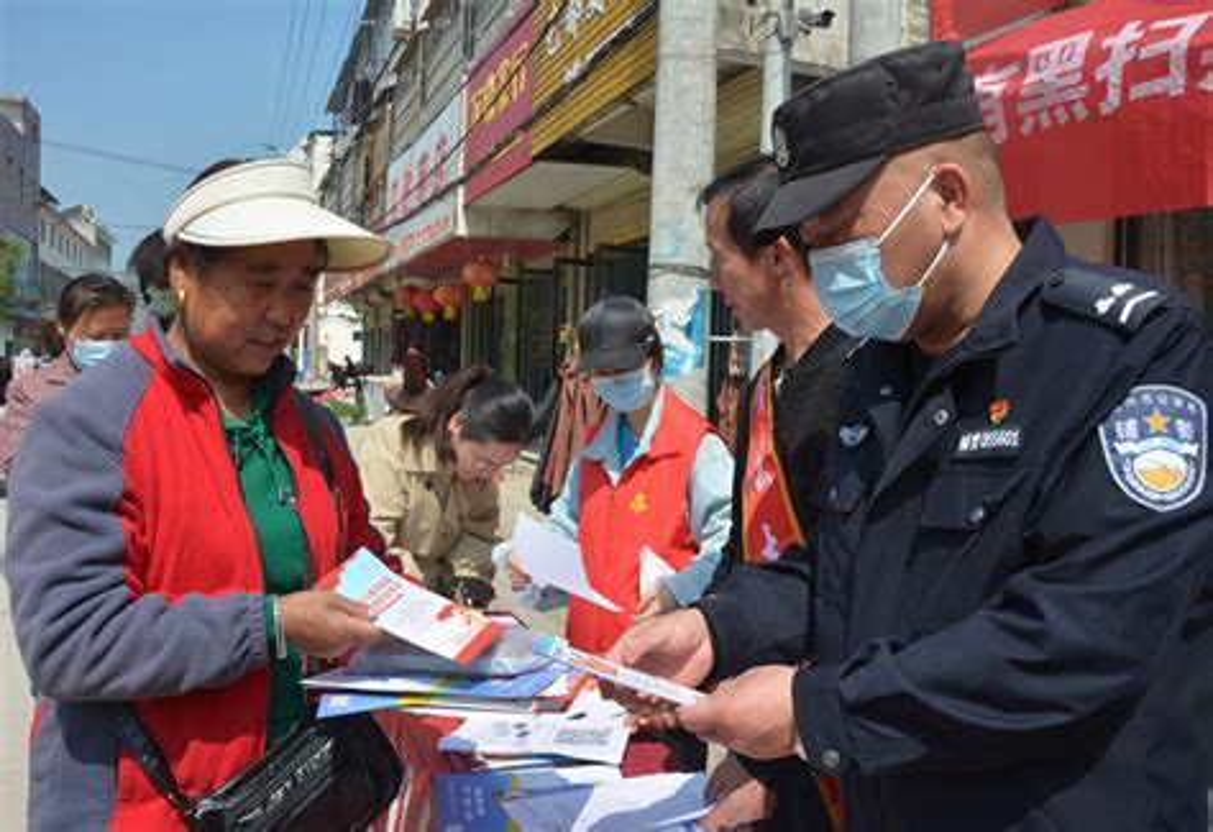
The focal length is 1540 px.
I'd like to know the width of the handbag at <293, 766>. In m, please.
0.31 meters
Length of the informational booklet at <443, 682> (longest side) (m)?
0.30 meters
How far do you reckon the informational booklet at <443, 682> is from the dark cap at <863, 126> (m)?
0.75 meters
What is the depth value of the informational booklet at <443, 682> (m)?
1.72 meters
